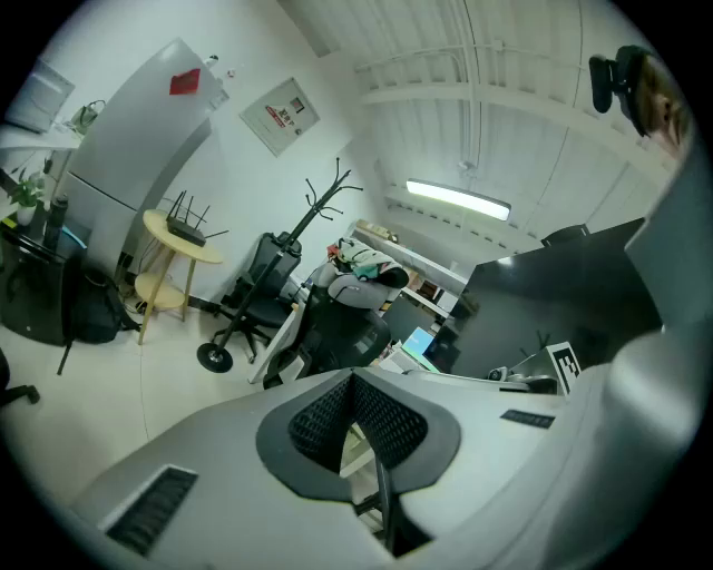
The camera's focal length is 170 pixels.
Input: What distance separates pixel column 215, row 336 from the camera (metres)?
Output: 1.151 metres or so.
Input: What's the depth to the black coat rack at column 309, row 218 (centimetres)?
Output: 109.3 centimetres or so.
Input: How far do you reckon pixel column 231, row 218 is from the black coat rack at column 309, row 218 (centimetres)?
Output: Around 76.0 centimetres.
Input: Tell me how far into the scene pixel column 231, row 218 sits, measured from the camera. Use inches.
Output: About 47.6 inches.
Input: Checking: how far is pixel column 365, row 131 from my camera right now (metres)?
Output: Depth: 1.850 metres.
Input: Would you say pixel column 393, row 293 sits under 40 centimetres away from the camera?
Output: nope
